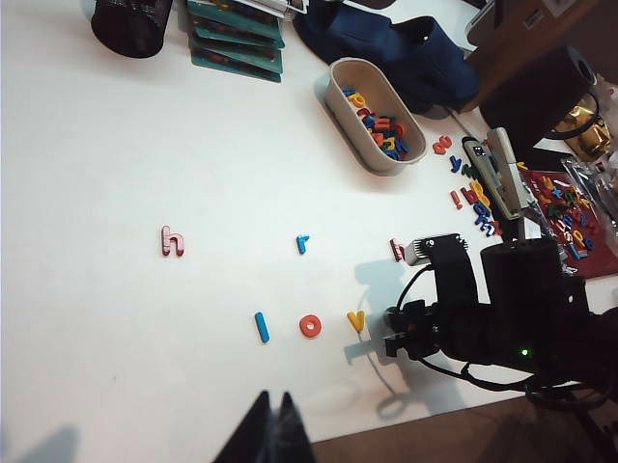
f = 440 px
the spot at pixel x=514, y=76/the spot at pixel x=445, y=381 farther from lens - the spot at pixel x=514, y=76
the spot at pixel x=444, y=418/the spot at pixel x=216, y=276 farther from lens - the spot at pixel x=444, y=418
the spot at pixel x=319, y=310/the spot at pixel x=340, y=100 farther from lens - the spot at pixel x=340, y=100
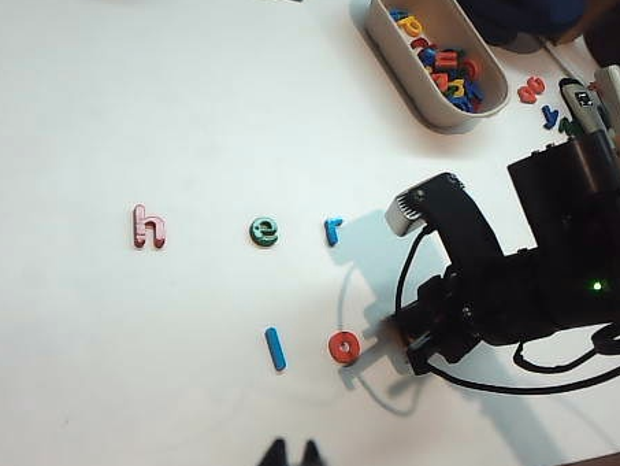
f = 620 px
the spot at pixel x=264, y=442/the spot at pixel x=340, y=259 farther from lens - the spot at pixel x=340, y=259
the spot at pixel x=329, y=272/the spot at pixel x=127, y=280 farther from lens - the spot at pixel x=329, y=272
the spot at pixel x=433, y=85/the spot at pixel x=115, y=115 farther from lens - the spot at pixel x=433, y=85
